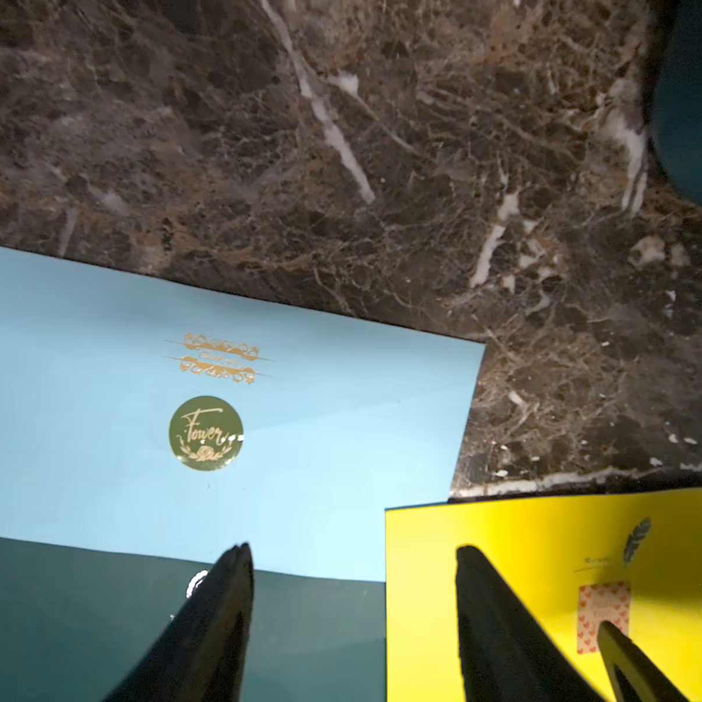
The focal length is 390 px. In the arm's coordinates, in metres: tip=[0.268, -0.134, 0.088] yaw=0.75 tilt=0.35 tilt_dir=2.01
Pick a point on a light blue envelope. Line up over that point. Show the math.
Light blue envelope: pixel (66, 395)
Where the gripper would land: (326, 439)
Error right in the image ≈ -0.105 m
Error up in the image ≈ 0.021 m
Image right, in the arm's axes = (cos(yaw), sin(yaw)) = (cos(0.75), sin(0.75)) = (0.732, 0.682)
Image up, in the arm's axes = (-sin(yaw), cos(yaw)) = (-0.682, 0.732)
Move = error right × image right + error up × image up = -0.105 × (0.732, 0.682) + 0.021 × (-0.682, 0.732) = (-0.091, -0.056) m
Goal = tip + move = (0.268, -0.134) + (-0.091, -0.056) = (0.177, -0.190) m
Distance to move = √((-0.091)² + (-0.056)²) = 0.107 m
Lined up already (within 0.02 m)? 0.107 ≥ 0.02, so no
